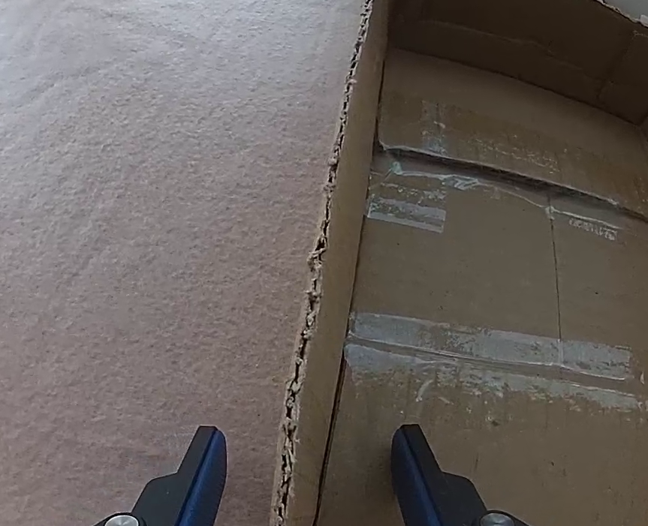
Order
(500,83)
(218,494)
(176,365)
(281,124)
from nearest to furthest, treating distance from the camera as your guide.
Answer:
(218,494) < (176,365) < (281,124) < (500,83)

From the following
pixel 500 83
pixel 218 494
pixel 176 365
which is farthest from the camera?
pixel 500 83

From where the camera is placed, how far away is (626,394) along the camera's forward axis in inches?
5.41

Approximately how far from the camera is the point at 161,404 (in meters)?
0.130

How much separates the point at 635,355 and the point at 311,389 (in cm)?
13.6

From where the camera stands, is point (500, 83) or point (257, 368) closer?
point (257, 368)

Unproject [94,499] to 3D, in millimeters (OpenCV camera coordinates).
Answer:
(-69, 69, 113)

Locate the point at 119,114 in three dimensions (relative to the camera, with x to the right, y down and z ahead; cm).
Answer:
(-9.1, -7.0, 18.9)

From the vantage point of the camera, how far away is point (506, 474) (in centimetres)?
12.2

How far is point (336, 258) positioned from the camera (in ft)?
0.334

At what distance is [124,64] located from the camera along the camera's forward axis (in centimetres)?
20.9

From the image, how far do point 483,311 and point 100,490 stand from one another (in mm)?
136

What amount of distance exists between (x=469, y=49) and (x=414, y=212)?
11.1 cm

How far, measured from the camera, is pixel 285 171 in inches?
6.99

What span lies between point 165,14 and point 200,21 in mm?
25

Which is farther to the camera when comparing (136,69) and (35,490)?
(136,69)

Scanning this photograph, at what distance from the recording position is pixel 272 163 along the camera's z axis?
0.179 meters

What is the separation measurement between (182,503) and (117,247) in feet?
0.340

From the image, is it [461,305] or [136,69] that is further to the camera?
[136,69]

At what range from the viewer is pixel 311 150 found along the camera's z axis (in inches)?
7.25

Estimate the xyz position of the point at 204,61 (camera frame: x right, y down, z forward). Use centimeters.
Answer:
(-5.8, -10.1, 21.0)

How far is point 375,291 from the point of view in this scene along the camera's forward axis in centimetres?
15.0

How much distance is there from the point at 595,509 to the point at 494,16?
216 millimetres
